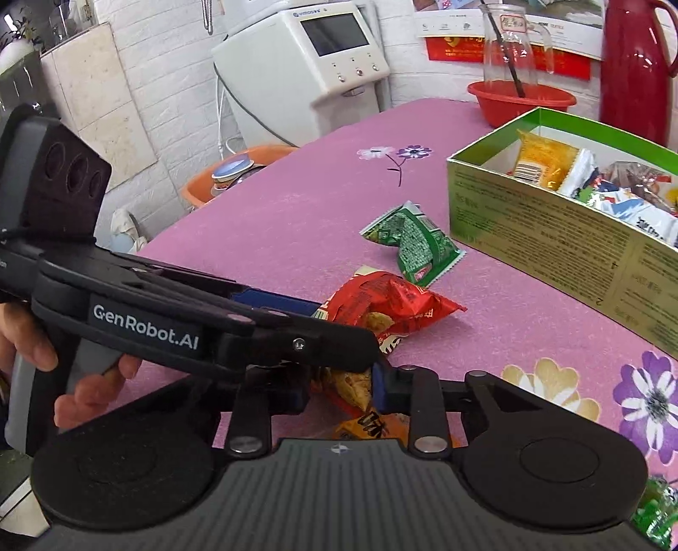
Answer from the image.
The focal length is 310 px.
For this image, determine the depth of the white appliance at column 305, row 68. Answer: Roughly 53.5 cm.
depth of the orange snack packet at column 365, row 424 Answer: Roughly 12.0 cm.
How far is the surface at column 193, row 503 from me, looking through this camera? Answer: Roughly 3.6 cm.
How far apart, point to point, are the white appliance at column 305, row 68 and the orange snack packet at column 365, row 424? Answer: Roughly 63.7 cm.
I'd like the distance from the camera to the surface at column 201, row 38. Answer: Roughly 71.5 cm.
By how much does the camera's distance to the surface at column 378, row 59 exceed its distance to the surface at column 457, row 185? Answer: Roughly 40.5 cm.
